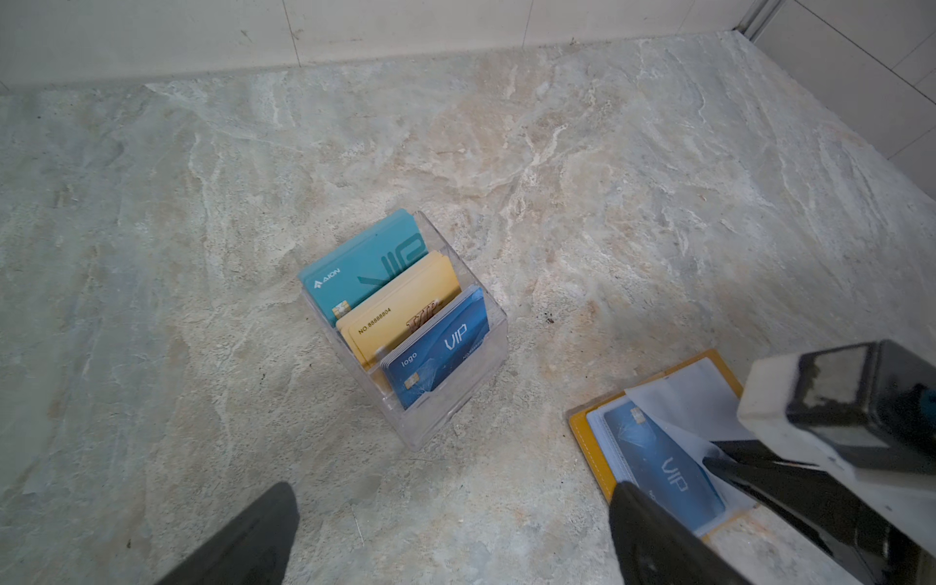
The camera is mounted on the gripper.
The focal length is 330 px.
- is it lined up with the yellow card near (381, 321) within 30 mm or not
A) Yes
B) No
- B
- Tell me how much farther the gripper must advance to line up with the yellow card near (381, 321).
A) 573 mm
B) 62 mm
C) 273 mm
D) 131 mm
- D
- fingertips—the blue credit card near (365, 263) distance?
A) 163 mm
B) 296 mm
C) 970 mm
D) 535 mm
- A
